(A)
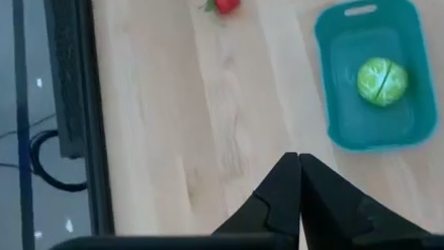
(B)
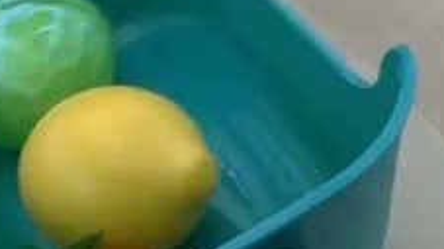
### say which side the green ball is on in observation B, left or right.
left

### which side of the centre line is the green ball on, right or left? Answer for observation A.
right

